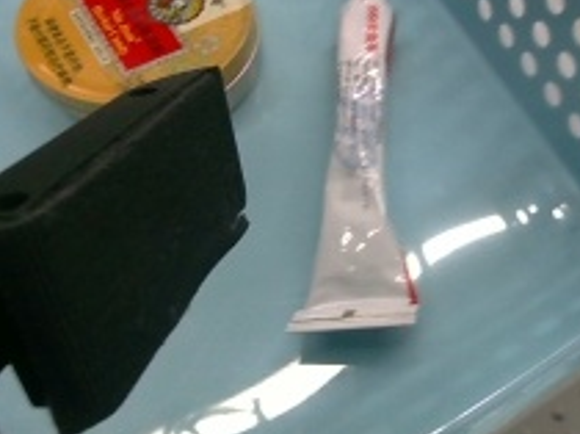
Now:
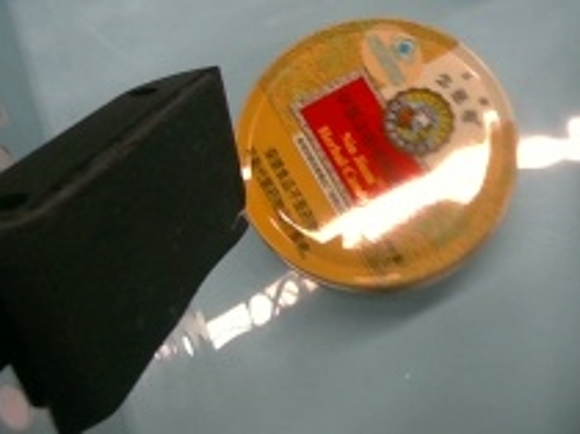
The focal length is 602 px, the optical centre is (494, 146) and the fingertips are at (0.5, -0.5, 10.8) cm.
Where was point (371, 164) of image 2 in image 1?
[133, 29]
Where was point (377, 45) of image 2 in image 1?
out of view
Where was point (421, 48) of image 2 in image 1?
out of view
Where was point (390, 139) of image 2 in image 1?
[151, 15]
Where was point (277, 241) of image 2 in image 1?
[44, 76]
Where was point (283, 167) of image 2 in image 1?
[58, 30]
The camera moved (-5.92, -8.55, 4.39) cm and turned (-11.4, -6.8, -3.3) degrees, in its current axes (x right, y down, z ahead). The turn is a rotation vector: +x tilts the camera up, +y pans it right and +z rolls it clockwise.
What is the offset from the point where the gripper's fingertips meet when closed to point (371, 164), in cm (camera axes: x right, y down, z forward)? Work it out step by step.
Same point in image 1: (133, 29)
Lens distortion: small
Corrected for the turn = (133, 29) rotated by (11.4, 6.8, 3.3) degrees = (216, -110)
Shift in y = -110 − 164 = -274 px
Pixels from centre = -110 − 146 = -256 px
Depth = (focal length × move down − pixels from centre × move ahead) ÷ shift = (602 × (-8.55) − (-256) × 4.39) ÷ (-274) = (-5147.1 − (-1123.84)) ÷ (-274) = -4023.26 ÷ (-274) = 14.7 cm
Right of the camera = (x − centre x) × depth ÷ focal length = (371 − 494) × 14.7 ÷ 602 = -3.0 cm
Down from the camera = (y − centre y) × depth ÷ focal length = (164 − 146) × 14.7 ÷ 602 = 0.4 cm
Offset = (right, down, depth) − fingertips = (-3.0, 0.4, 14.7) − (0.5, -0.5, 10.8) = (-3.5, 0.9, 3.9) cm
Between the fingers? no
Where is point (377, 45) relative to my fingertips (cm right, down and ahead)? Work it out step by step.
Same point in image 1: out of view, so can't triangulate
Depth ≈ 15.6 cm
Right of the camera = (x − centre x) × depth ÷ focal length = (377 − 494) × 15.6 ÷ 602 = -3.0 cm
Down from the camera = (y − centre y) × depth ÷ focal length = (45 − 146) × 15.6 ÷ 602 = -2.6 cm
Offset = (right, down, depth) − fingertips = (-3.0, -2.6, 15.6) − (0.5, -0.5, 10.8) = (-3.5, -2.1, 4.8) cm
Between the fingers? no
